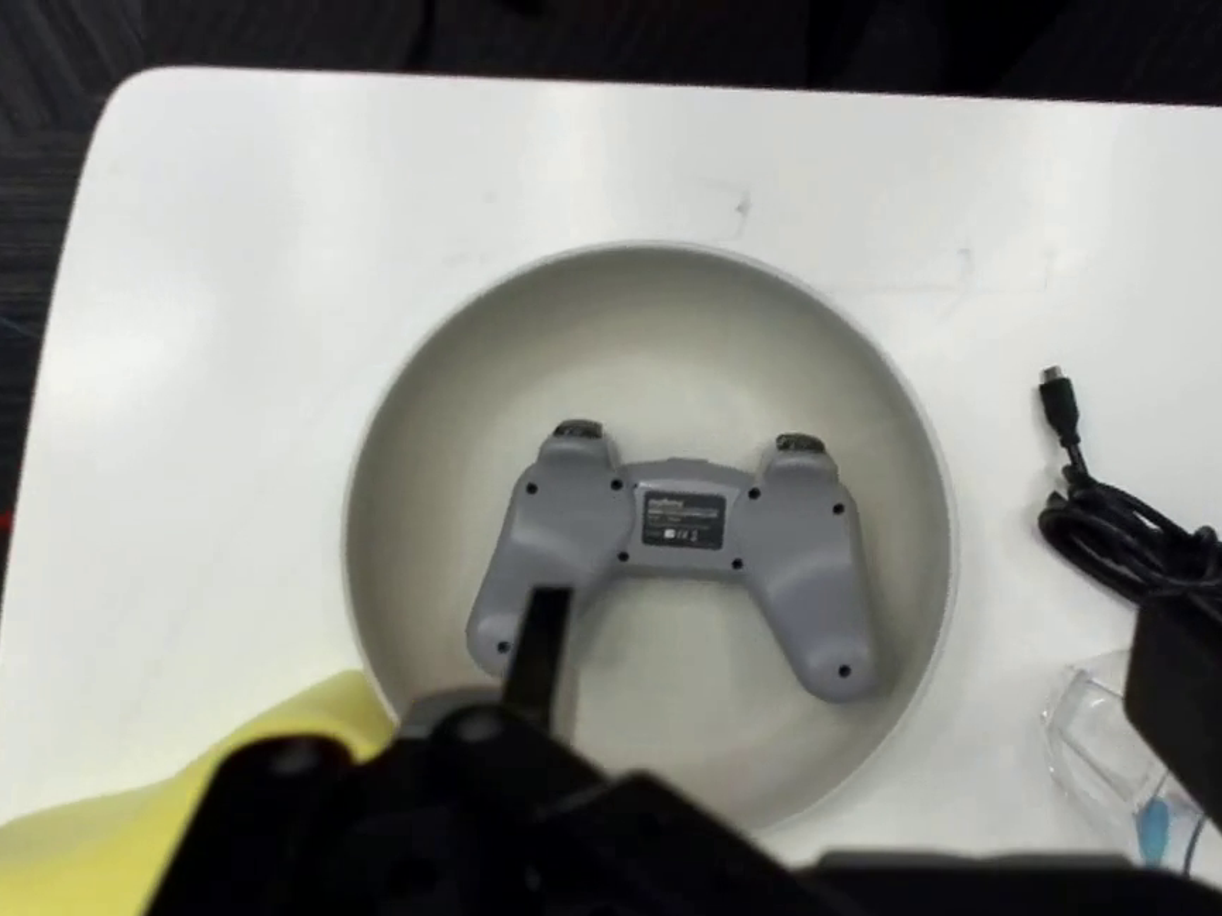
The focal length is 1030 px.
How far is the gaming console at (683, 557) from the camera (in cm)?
37.6
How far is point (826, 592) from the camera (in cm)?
37.3
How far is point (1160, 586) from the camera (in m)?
0.39
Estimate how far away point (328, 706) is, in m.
0.38
